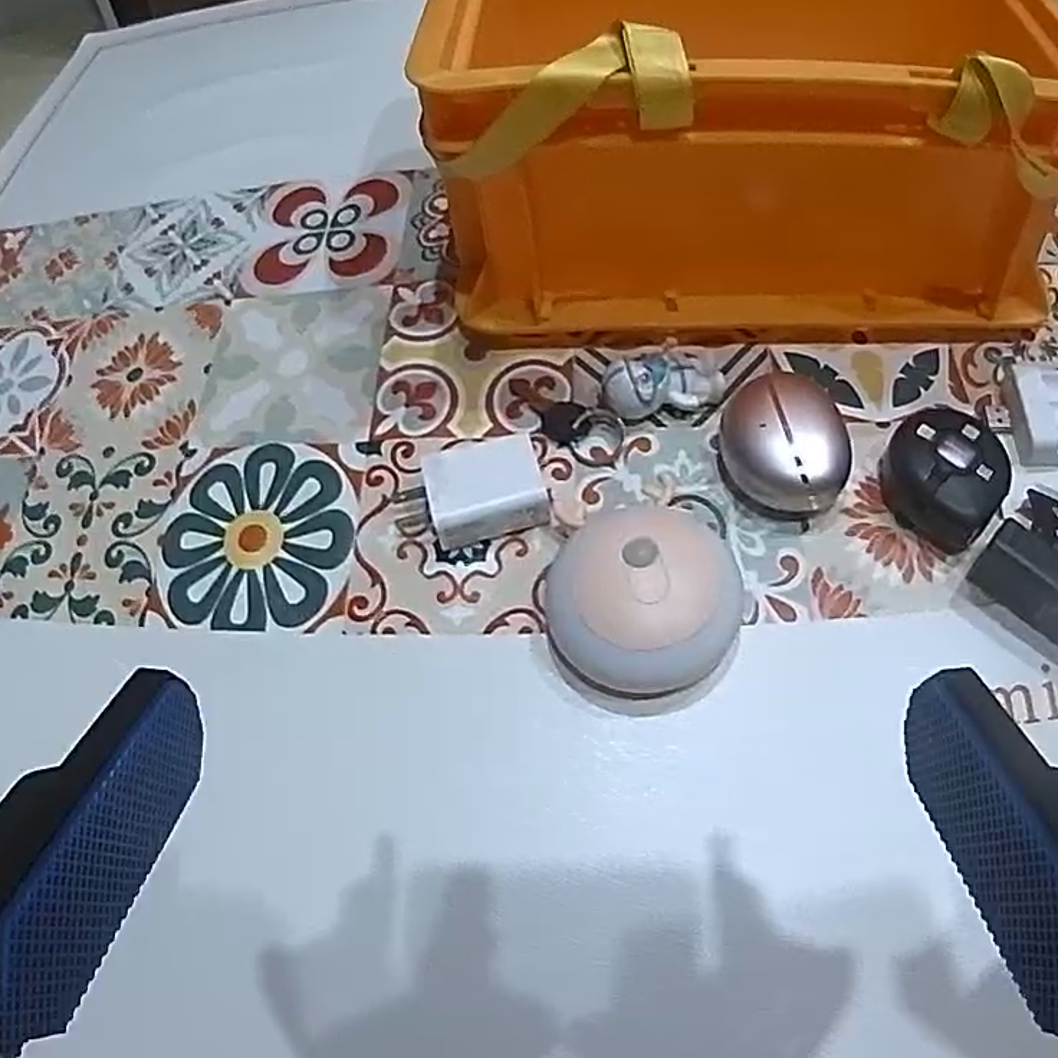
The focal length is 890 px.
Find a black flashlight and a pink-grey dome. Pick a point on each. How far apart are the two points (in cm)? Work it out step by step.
Black flashlight: pixel (1054, 594), depth ~ 29.2 cm
Pink-grey dome: pixel (644, 603), depth ~ 30.2 cm
Gap across the image ~ 15.7 cm
Depth gap = 30.2 - 29.2 = 1.0 cm
Distance = sqrt(gap across the image**2 + depth gap**2) = sqrt(15.7**2 + 1.0**2) = 15.7 cm
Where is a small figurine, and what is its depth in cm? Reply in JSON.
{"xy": [656, 384], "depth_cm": 37.2}
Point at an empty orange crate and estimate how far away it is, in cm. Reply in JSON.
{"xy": [749, 143], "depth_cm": 31.6}
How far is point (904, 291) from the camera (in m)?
0.395
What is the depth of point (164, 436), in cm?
40.5
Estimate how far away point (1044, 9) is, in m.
0.334
